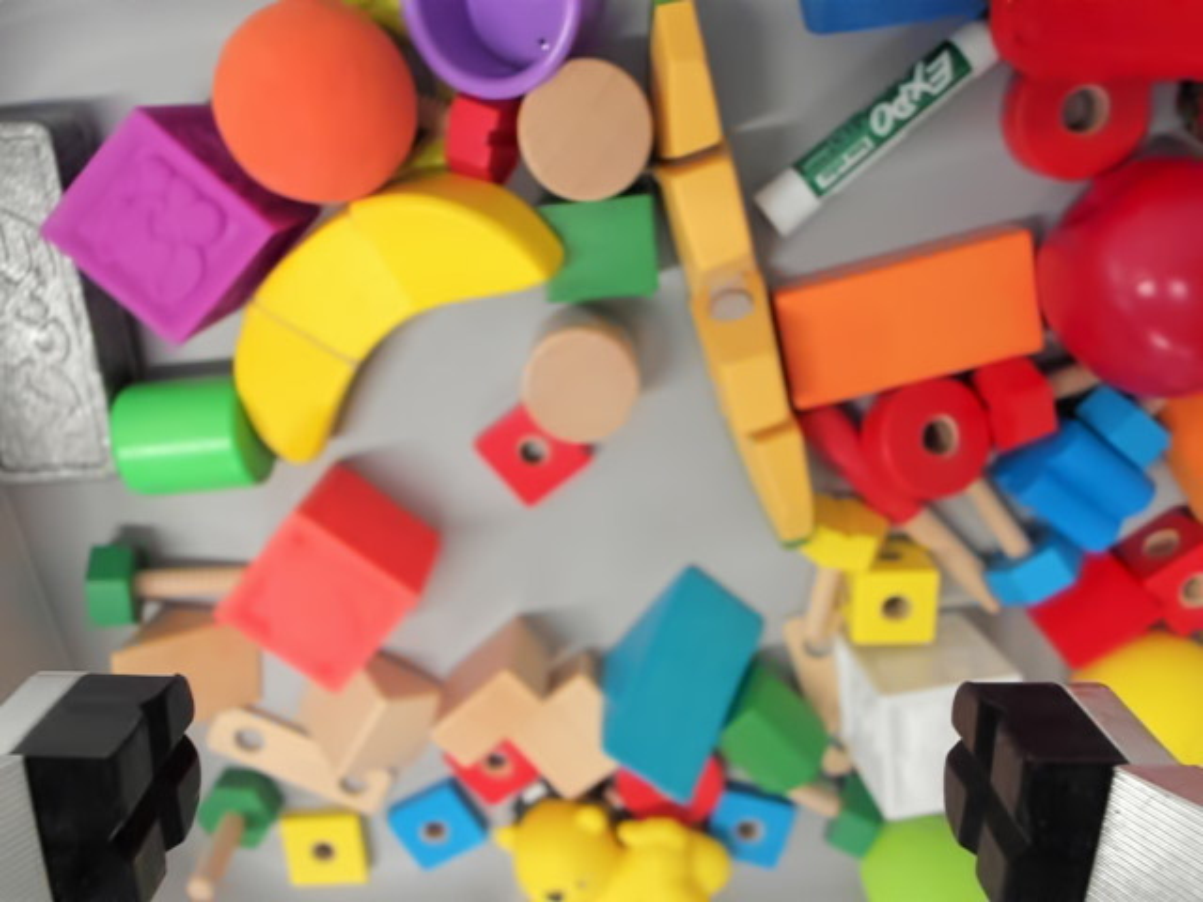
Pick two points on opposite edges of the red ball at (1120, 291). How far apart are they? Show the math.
Actual size: about 6.8 cm
Edge pixels: (1120, 170), (1120, 388)
Size in the image = 388 - 170 = 218 px
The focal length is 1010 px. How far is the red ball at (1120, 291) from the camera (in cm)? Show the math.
Distance = focal length * actual size / size in the image = 1010 * 6.8 / 218 = 31.5 cm
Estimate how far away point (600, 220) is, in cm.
32.4
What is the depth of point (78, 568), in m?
0.40
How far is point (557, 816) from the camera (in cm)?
42.2
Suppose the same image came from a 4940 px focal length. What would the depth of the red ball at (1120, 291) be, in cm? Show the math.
Distance = focal length * actual size / size in the image = 4940 * 6.8 / 218 = 154.1 cm
